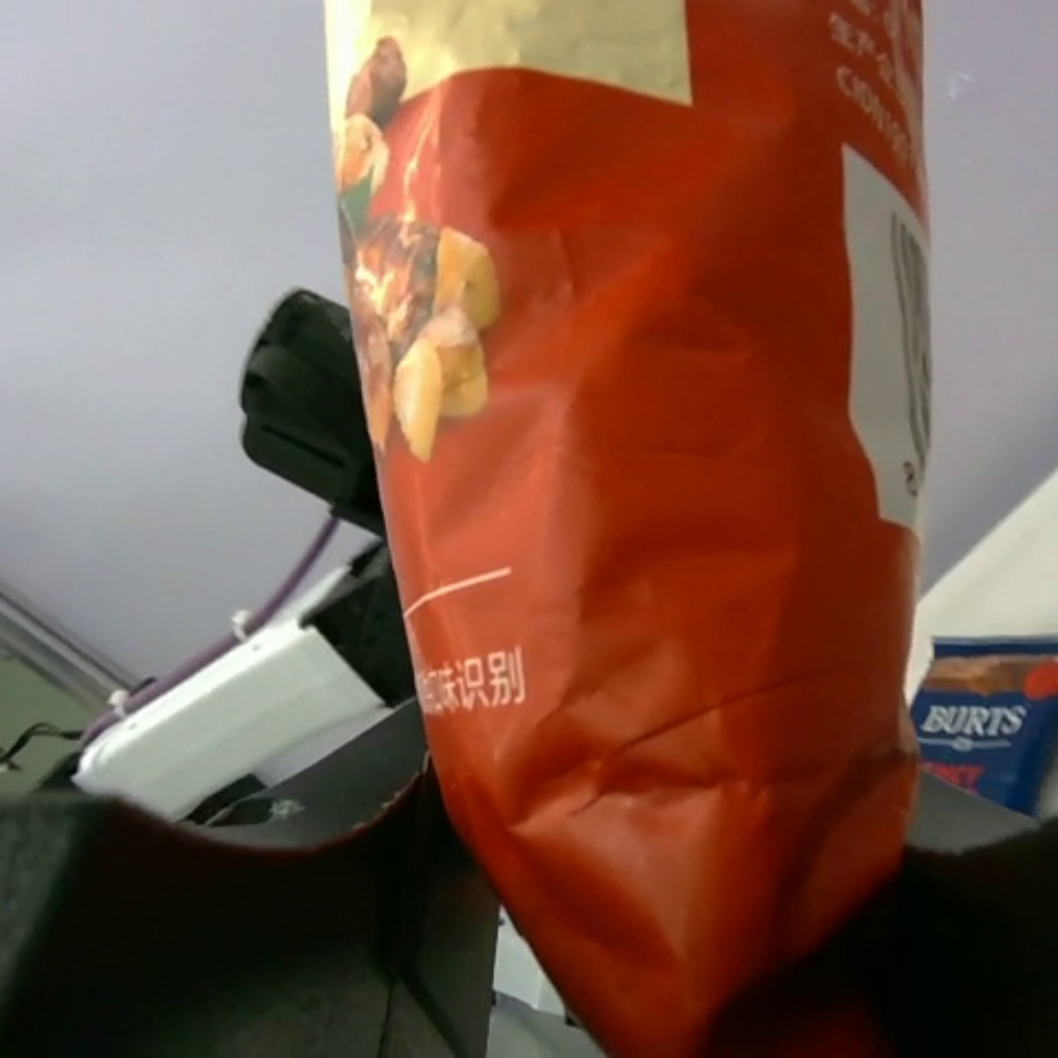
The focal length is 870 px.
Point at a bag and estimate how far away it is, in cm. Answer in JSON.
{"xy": [633, 221], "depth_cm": 7.4}
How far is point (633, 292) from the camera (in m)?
0.072
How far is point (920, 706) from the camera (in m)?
0.593
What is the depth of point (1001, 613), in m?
0.633
